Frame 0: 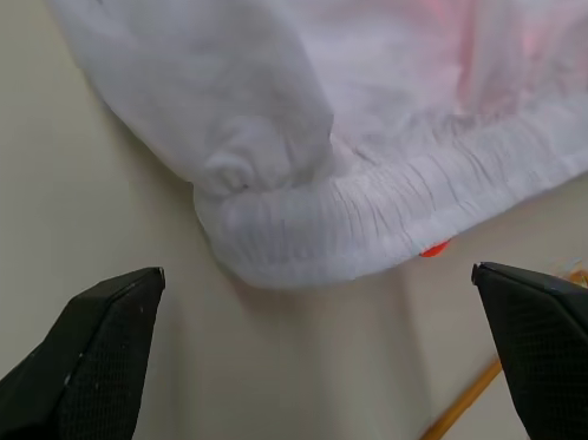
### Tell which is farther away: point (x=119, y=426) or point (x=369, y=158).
Point (x=369, y=158) lies farther out.

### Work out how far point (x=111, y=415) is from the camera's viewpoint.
6.9 cm.

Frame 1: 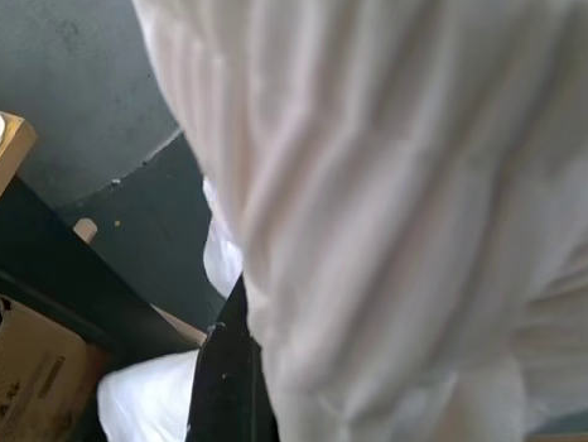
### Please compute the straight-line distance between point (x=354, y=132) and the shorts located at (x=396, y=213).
Roughly 1.2 cm.

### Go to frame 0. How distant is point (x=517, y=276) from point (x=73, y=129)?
Best guess: 10.3 cm.

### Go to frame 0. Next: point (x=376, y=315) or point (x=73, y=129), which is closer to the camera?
Point (x=73, y=129), I think.

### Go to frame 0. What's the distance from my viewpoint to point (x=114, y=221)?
Looks like 11.4 cm.

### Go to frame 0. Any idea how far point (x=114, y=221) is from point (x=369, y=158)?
Around 6.8 cm, point to point.

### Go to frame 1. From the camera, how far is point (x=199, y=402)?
Maybe 6.7 cm.

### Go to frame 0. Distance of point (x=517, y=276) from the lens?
8.8 cm from the camera.

